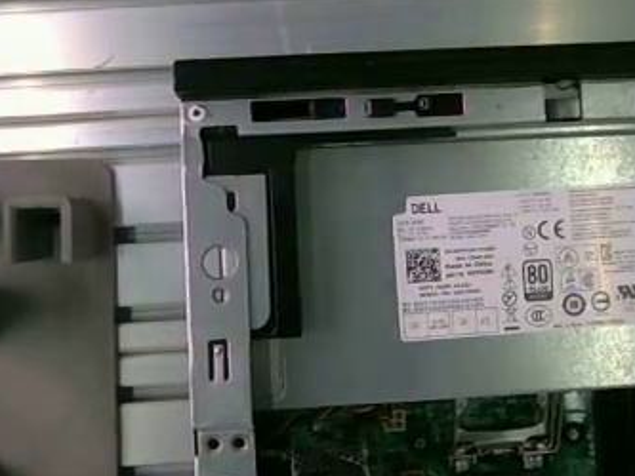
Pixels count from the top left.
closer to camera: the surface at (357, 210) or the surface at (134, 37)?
surface at (357, 210)
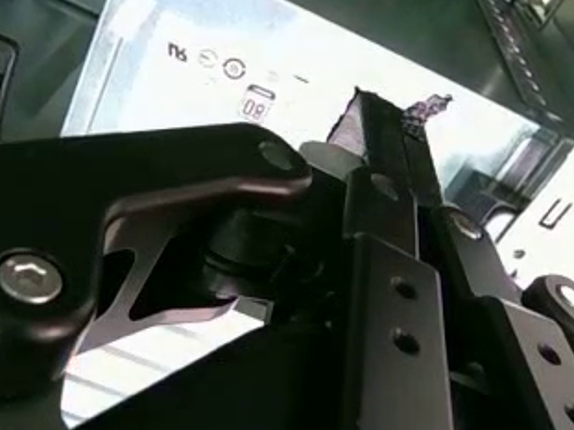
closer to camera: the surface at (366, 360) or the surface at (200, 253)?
surface at (366, 360)
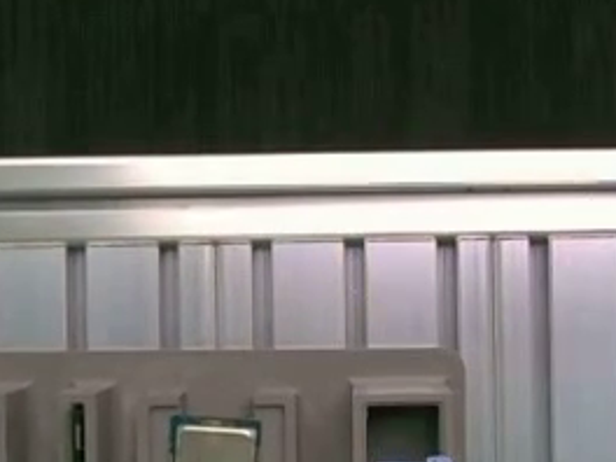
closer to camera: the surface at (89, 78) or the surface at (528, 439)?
surface at (528, 439)
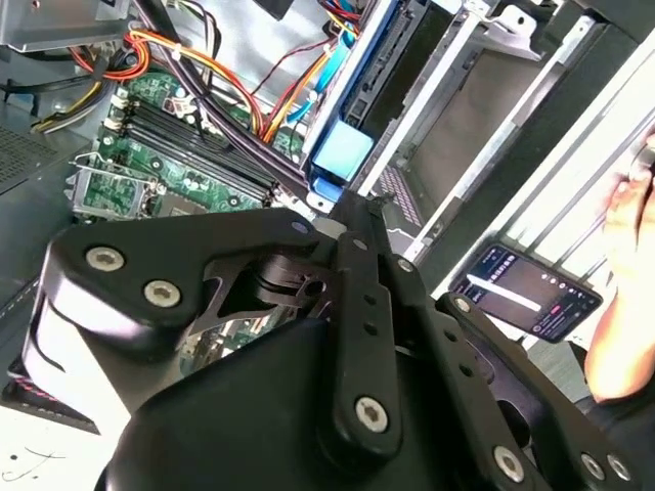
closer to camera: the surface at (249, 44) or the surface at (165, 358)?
surface at (165, 358)
